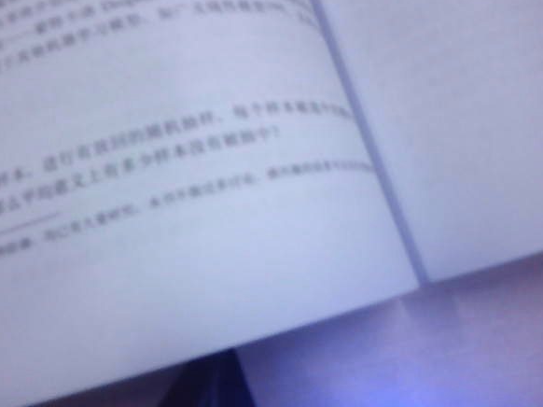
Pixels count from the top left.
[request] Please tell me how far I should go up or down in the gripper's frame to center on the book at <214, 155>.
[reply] It's 0.043m up.
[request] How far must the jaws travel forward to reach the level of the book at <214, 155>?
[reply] 0.014m in the pointing direction.
